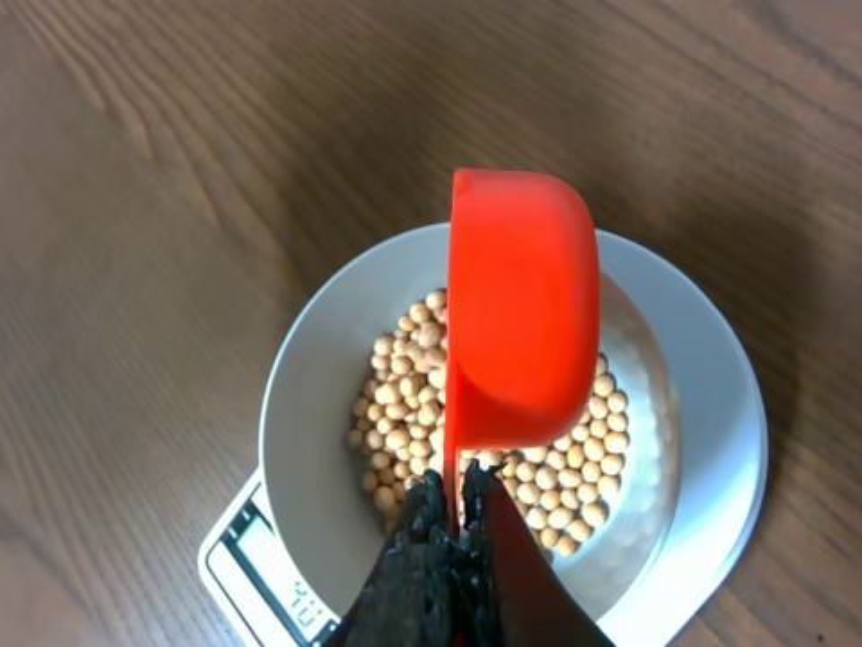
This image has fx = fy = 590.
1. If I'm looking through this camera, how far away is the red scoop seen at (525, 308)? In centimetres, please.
9.9 centimetres
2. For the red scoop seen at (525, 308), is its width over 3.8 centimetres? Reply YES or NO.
NO
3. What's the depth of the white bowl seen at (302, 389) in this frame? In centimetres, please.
18.9 centimetres
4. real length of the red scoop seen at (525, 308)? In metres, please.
0.053 metres
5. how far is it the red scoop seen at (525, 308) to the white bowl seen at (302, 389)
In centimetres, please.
11.0 centimetres
